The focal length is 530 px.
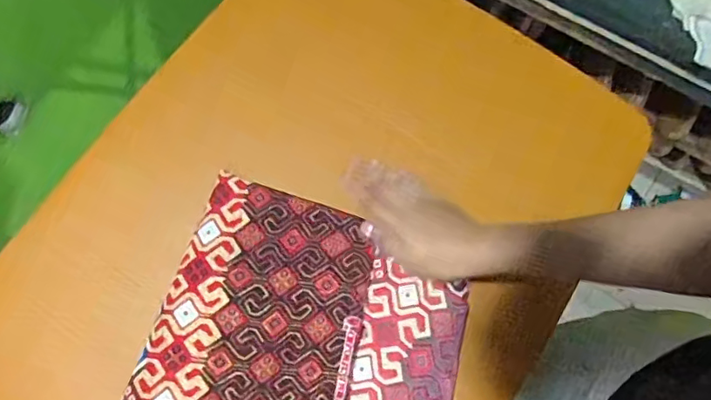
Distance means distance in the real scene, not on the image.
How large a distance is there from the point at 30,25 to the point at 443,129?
0.694 metres

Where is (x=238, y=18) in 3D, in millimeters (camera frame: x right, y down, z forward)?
(-161, -245, 739)

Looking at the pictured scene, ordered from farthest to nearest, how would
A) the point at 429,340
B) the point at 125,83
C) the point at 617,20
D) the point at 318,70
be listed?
the point at 125,83, the point at 318,70, the point at 617,20, the point at 429,340

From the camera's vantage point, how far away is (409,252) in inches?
18.31

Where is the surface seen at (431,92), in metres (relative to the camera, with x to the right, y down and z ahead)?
(0.118, -0.163, 0.837)

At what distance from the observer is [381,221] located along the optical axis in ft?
1.593

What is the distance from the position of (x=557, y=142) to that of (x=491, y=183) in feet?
0.405

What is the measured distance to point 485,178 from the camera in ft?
2.998

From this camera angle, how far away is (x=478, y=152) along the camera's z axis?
35.09 inches

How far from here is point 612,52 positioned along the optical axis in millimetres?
751

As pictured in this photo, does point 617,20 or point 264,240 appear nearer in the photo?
point 264,240

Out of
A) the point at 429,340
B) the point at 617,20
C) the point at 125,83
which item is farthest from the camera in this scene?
the point at 125,83

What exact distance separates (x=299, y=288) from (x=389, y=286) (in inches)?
3.27

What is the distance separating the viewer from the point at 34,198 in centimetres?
93.5

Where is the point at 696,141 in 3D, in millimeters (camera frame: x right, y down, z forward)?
(564, -93, 896)

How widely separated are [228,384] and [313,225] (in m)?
0.162

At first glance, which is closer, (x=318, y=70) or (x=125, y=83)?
(x=318, y=70)

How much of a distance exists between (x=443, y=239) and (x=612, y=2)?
468mm

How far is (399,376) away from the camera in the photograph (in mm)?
458

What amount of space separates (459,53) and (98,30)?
0.637m

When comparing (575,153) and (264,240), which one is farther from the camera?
(575,153)

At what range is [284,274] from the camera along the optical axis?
0.479 meters

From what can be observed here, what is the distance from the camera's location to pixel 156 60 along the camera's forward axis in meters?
1.057
